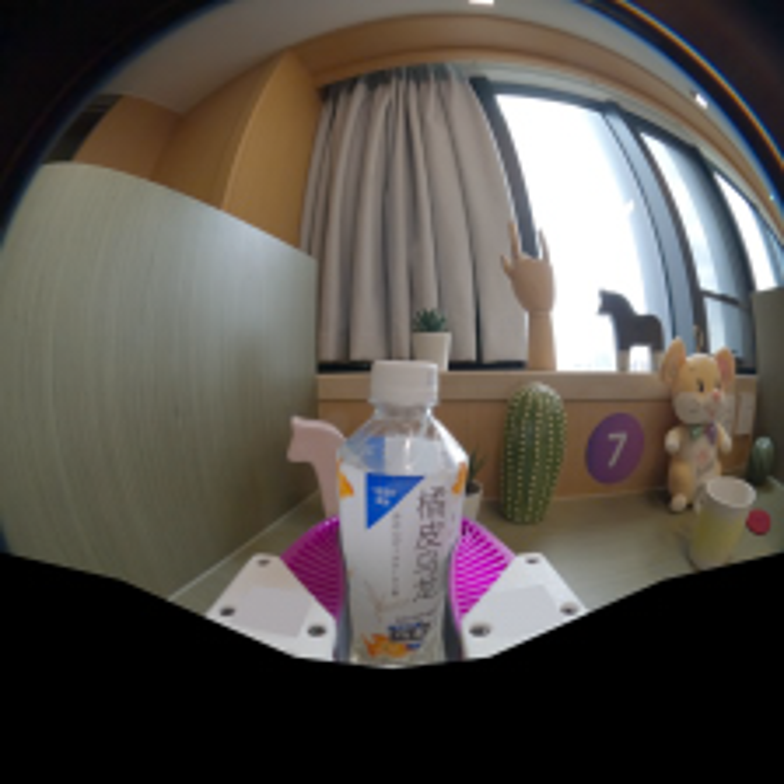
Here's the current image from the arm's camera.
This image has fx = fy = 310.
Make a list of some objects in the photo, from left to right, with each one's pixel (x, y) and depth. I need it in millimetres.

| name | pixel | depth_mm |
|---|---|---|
| pink horse figurine | [313, 442] | 342 |
| gray curtain | [407, 208] | 715 |
| potted succulent plant | [432, 341] | 459 |
| potted succulent plant | [474, 491] | 362 |
| wooden hand model | [530, 281] | 484 |
| green cactus | [537, 432] | 342 |
| purple round sign | [614, 449] | 383 |
| black horse figurine | [631, 330] | 417 |

